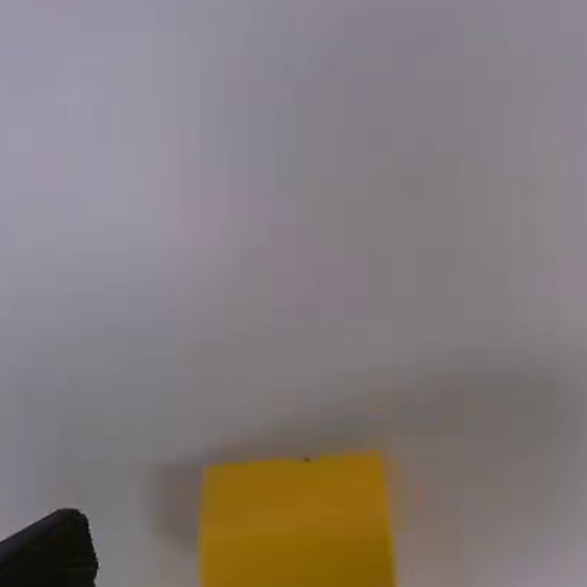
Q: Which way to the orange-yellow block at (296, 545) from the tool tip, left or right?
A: left
